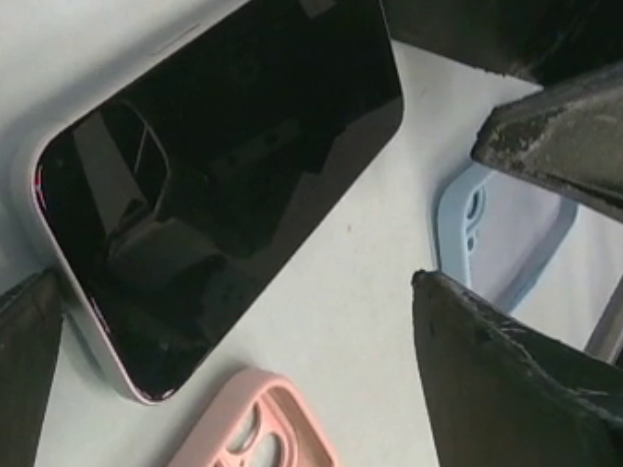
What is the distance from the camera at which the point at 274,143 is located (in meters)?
0.197

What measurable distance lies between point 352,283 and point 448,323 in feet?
0.407

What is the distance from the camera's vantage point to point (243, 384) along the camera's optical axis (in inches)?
7.75

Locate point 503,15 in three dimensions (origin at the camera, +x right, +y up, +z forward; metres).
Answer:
(0.067, 0.076, 0.255)

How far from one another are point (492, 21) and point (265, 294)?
12.8 centimetres

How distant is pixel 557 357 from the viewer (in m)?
0.101

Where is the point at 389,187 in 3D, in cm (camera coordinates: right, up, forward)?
(2.8, 1.7, 26.5)

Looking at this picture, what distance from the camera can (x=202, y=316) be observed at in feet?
0.587

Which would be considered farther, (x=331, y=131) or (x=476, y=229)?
(x=476, y=229)

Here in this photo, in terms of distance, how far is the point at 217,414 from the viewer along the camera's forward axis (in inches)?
7.47

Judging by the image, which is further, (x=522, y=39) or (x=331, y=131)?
(x=522, y=39)

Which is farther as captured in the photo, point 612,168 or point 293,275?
point 293,275

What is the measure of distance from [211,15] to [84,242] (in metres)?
0.069

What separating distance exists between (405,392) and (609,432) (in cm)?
22.0

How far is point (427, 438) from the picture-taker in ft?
1.019

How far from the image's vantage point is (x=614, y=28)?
0.256 metres

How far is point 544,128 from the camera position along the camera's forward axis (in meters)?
0.171

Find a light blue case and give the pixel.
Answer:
(496,231)
